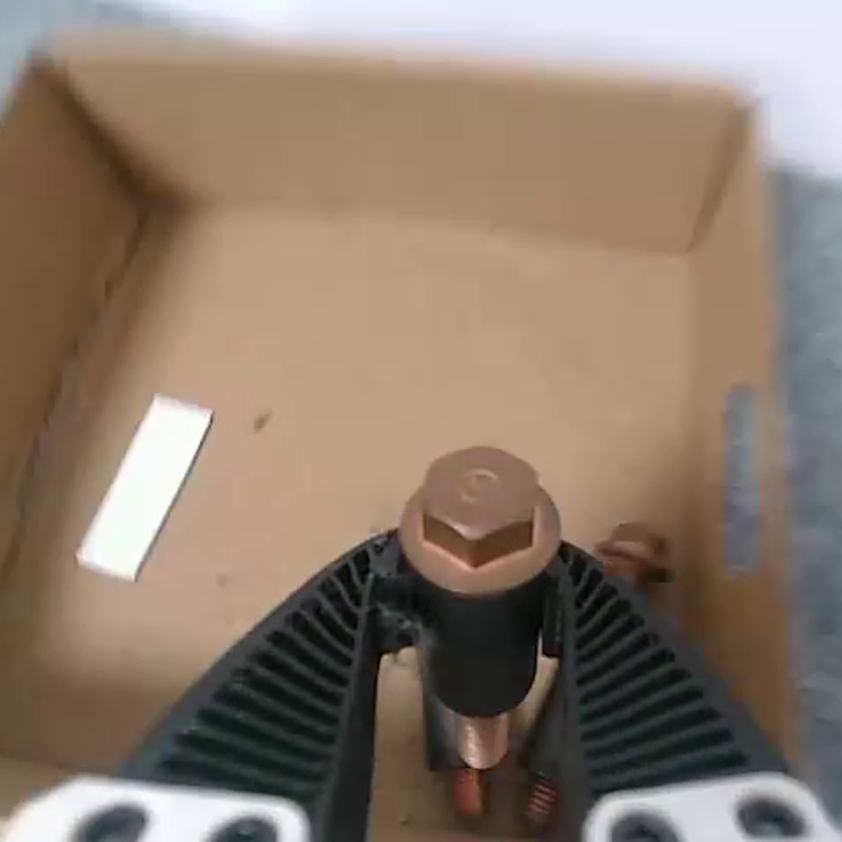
length (the white sticker):
0.052 meters
the white sticker physical width:
0.019 meters
the cardboard box depth:
0.248 meters
dist the white sticker at column 144, row 486 to the cardboard box at column 383, row 334:
0.082 meters
sensor-to-white sticker distance:
0.227 meters
